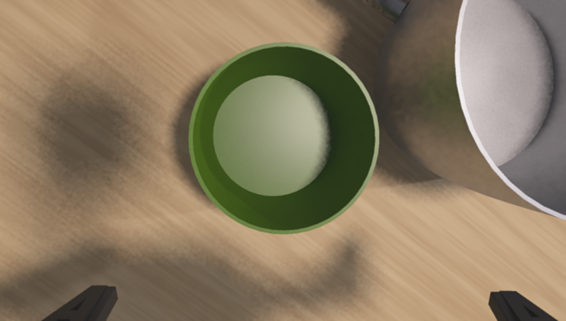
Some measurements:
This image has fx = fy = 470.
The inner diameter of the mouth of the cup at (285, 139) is 6.2 cm.
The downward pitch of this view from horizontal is 82°.
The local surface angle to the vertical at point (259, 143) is 90°.
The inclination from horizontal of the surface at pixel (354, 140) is 84°.
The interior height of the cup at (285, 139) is 4.6 cm.
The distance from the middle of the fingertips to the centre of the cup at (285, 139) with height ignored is 4.0 cm.
